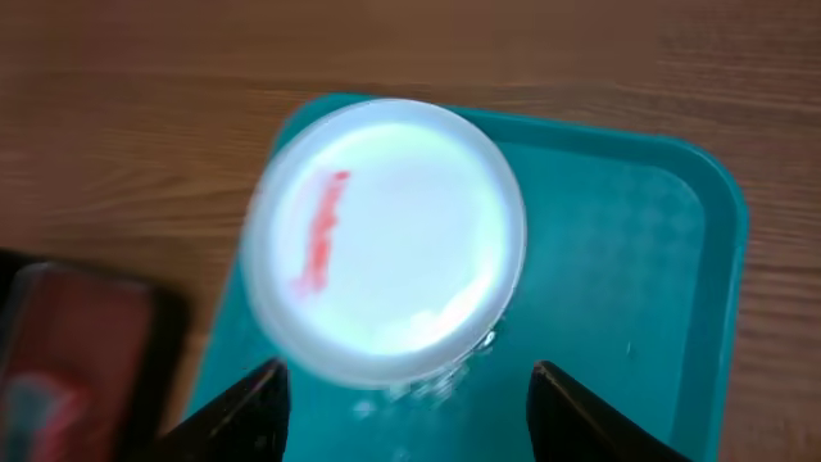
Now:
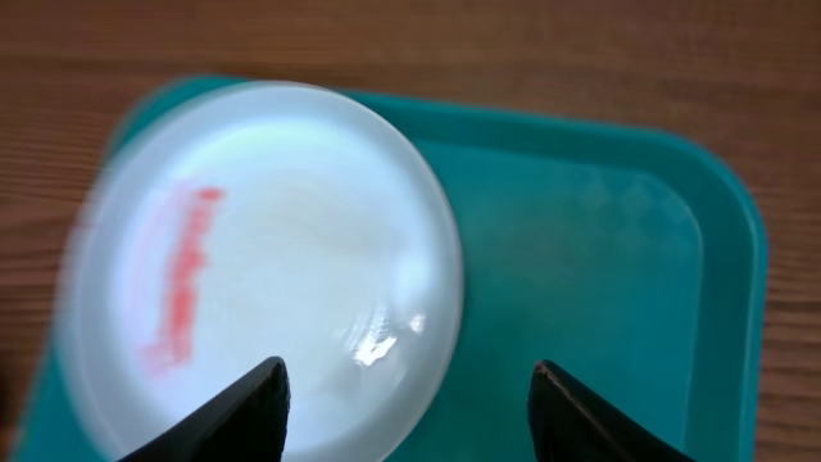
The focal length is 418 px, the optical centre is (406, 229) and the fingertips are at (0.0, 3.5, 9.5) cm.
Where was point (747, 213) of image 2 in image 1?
[735, 199]
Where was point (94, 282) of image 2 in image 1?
[261, 233]
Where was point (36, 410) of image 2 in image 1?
[220, 319]
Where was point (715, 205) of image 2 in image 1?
[712, 192]
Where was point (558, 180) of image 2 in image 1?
[600, 172]
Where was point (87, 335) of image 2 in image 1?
[256, 269]
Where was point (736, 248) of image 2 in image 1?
[727, 222]
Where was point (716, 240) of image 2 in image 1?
[712, 217]
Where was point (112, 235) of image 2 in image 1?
[274, 201]
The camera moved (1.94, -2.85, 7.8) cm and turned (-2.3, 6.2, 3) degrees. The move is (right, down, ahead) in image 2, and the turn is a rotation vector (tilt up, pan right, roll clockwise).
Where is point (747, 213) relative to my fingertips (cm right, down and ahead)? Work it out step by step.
Match in image 1: (735, 199)
Lens distortion: small
Without the rotation = (735, 199) rotated by (2.3, -6.2, -3) degrees = (666, 170)
Shift in x = 666 - 747 = -81 px
Pixels from centre = 666 - 406 = 260 px
Depth = (focal length * move right - pixels from centre * move ahead) / shift = (418 * 1.94 - 260 * 7.8) / (-81) = (810.92 - 2028) / (-81) = -1217.08 / (-81) = 15.0 cm
Right of the camera: about 12.4 cm
Down from the camera: about -0.6 cm
From the fingertips = (right, down, depth) - fingertips = (12.4, -0.6, 15.0) - (0.0, 3.5, 9.5) = (12.4, -4.1, 5.5) cm
Would the fingertips close on that exact spot? no
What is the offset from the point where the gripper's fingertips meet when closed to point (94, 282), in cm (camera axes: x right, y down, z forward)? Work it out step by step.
Match in image 1: (261, 233)
Lens distortion: small
Without the rotation = (261, 233) rotated by (2.3, -6.2, -3) degrees = (208, 225)
Shift in x = 208 - 94 = 114 px
Pixels from centre = 208 - 406 = -198 px
Depth = (focal length * move right - pixels from centre * move ahead) / shift = (418 * 1.94 - (-198) * 7.8) / 114 = (810.92 - (-1544.4)) / 114 = 2355.32 / 114 = 20.7 cm
Right of the camera: about -15.7 cm
Down from the camera: about 2.7 cm
From the fingertips = (right, down, depth) - fingertips = (-15.7, 2.7, 20.7) - (0.0, 3.5, 9.5) = (-15.7, -0.8, 11.2) cm
Would the fingertips close on that exact spot? no
